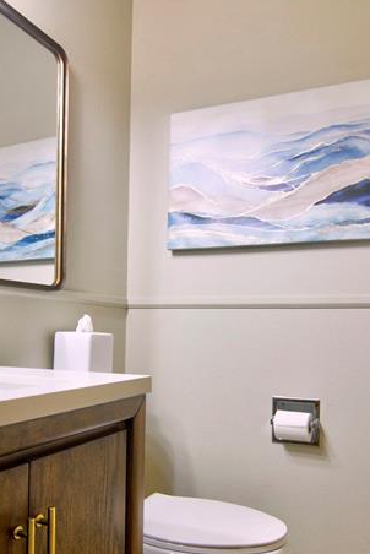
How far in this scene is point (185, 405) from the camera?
183 cm

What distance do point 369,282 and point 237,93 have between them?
2.68ft

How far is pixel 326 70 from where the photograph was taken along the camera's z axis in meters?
1.75

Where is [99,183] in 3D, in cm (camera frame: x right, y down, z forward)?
(-30, -33, 186)

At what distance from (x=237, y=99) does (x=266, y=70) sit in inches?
5.3

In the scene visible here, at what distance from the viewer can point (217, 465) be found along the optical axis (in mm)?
1750

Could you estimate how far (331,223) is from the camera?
5.42ft

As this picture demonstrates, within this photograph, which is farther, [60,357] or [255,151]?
[255,151]

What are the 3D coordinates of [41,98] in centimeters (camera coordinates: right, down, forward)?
(-43, -53, 158)

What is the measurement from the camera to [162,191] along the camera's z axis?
198cm

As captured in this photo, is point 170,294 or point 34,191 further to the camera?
point 170,294

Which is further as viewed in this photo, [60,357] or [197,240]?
[197,240]

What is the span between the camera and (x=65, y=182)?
1.63 m

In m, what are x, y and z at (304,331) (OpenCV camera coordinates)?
(0.40, 0.18, 1.68)

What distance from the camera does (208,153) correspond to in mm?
1868

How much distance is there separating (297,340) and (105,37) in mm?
1287

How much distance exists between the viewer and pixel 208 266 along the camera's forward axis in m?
1.85

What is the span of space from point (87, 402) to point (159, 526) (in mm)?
600

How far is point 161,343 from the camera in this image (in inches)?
74.9

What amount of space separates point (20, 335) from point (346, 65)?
4.37 feet

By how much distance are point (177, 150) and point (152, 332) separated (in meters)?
0.68
